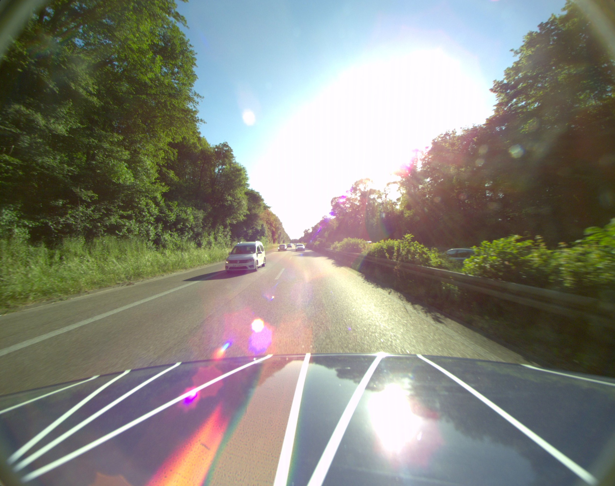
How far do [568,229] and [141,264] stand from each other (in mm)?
29022

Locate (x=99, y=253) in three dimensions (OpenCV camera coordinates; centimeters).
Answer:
(-1168, 43, 1208)

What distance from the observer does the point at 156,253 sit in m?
16.5

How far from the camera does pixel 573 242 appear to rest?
16011mm

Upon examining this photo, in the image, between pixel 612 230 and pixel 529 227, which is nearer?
pixel 612 230

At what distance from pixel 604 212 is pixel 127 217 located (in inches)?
1270

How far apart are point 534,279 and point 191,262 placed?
17.3m

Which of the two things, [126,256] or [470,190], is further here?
[470,190]

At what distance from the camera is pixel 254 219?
4496 centimetres

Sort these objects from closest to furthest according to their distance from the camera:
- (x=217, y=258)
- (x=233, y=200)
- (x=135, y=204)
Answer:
(x=135, y=204), (x=217, y=258), (x=233, y=200)

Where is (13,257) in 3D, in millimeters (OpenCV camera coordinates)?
(-12079, 479, 8847)

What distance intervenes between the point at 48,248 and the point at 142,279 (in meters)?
5.26

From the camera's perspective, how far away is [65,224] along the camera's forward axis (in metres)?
11.1

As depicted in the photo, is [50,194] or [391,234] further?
[391,234]

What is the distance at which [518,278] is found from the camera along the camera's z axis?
3681mm

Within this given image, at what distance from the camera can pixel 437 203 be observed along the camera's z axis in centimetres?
3358

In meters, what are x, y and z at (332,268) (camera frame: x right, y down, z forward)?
(1.51, 1.42, 13.54)

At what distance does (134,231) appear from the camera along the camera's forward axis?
1527 centimetres

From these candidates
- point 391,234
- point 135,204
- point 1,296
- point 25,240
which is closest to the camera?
point 1,296

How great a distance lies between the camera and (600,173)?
14.1m

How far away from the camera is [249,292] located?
24.9ft

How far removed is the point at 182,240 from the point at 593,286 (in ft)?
80.0

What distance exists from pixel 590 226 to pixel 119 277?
2849 centimetres
